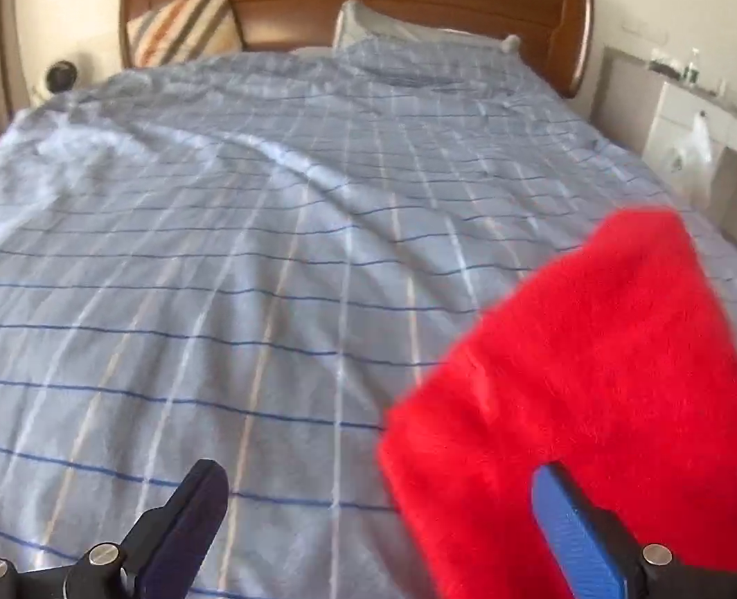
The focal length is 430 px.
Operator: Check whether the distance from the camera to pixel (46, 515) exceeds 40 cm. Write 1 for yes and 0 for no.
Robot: 0
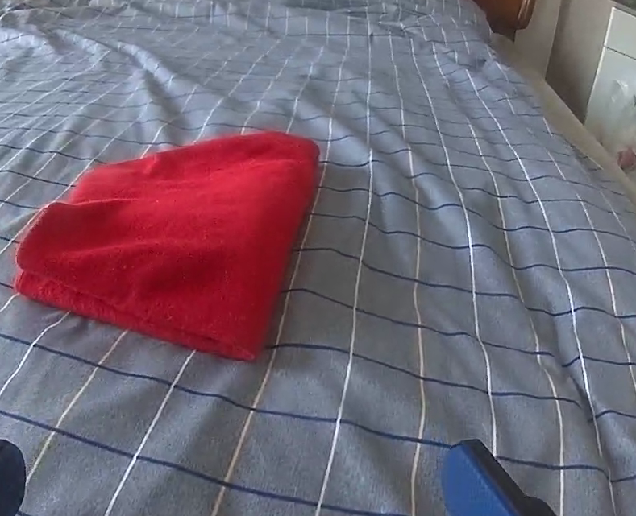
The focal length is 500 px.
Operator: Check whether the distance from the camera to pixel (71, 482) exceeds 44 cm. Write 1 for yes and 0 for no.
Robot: 0
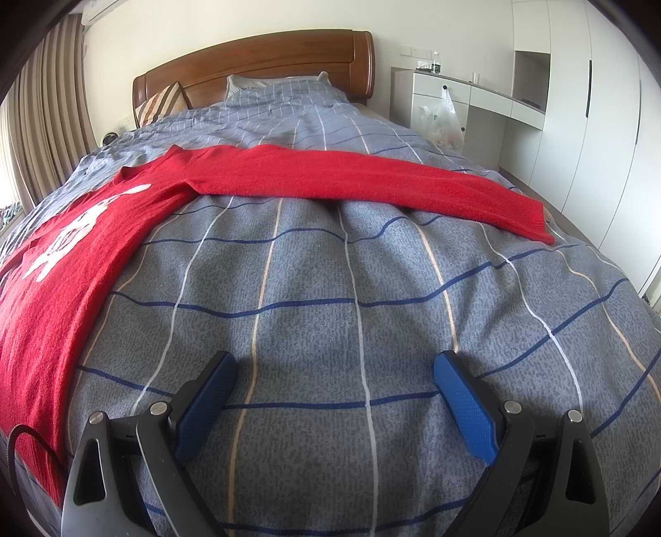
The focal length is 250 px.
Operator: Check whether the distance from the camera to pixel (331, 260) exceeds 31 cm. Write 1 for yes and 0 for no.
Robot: 0
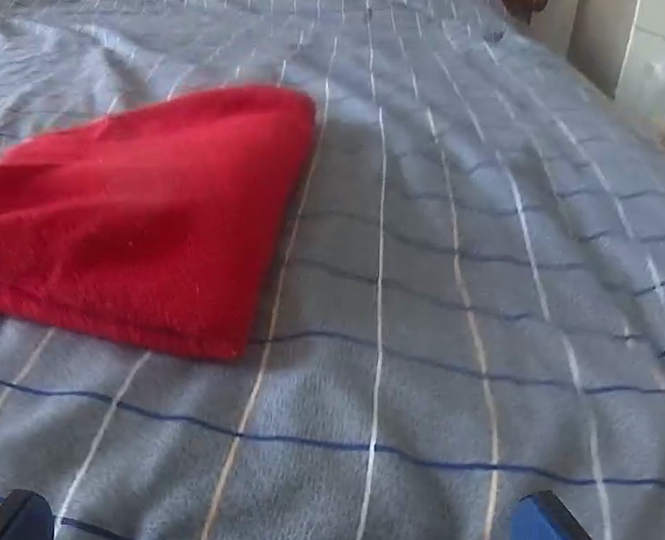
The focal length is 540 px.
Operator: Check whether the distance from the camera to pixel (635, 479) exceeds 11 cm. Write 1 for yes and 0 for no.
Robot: 1
